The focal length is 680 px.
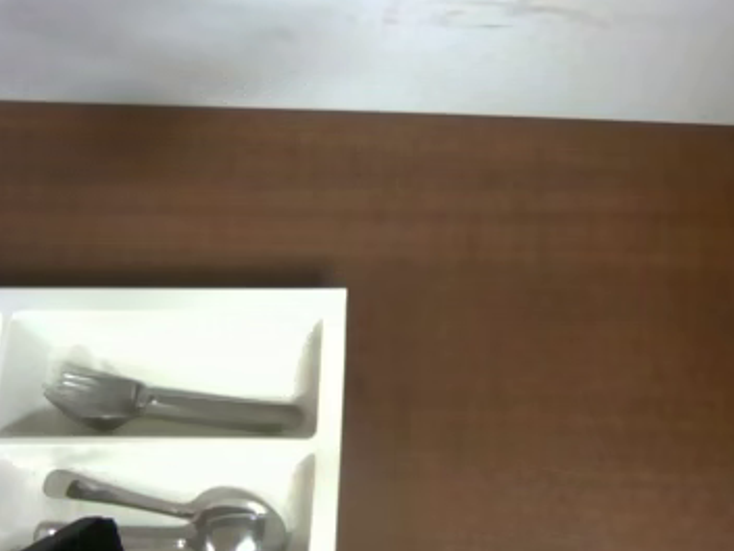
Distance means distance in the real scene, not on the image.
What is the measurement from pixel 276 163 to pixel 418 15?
18.9cm

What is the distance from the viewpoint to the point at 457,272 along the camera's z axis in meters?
0.583

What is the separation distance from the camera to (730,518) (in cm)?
48.0

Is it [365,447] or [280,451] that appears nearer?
[280,451]

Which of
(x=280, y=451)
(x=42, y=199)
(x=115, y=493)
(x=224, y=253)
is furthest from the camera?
(x=42, y=199)

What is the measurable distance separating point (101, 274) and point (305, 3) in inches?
11.32

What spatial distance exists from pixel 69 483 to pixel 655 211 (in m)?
0.534

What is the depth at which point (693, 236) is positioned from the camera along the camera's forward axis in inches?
22.60

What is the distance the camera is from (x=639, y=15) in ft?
1.684

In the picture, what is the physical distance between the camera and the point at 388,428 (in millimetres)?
534

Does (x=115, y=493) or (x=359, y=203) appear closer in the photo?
(x=115, y=493)

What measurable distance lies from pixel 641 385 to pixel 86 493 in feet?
1.445

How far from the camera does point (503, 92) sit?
2.008 feet

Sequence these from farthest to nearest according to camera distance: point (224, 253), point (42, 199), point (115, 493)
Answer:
point (42, 199), point (224, 253), point (115, 493)

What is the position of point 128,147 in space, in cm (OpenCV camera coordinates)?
(-22.0, -11.9, 66.4)

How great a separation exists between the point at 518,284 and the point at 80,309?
34.9cm

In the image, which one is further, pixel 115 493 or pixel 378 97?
pixel 378 97

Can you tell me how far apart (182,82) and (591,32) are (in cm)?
36.6

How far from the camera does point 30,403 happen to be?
546mm

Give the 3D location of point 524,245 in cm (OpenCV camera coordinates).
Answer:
(14.0, -2.7, 58.7)

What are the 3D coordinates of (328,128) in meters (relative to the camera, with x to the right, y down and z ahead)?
(-0.034, -0.138, 0.653)

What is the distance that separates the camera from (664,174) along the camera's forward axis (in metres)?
0.601

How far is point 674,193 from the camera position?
59.3 cm
